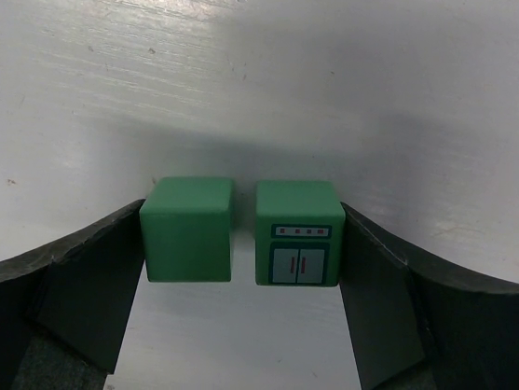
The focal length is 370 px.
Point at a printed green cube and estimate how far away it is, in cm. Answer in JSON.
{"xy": [300, 233], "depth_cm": 12.2}
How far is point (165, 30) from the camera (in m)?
0.129
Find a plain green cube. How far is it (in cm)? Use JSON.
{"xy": [188, 227], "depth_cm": 12.1}
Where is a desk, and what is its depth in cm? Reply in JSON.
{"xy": [245, 44], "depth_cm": 13.0}
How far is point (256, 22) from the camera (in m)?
0.128
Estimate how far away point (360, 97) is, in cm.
13.6
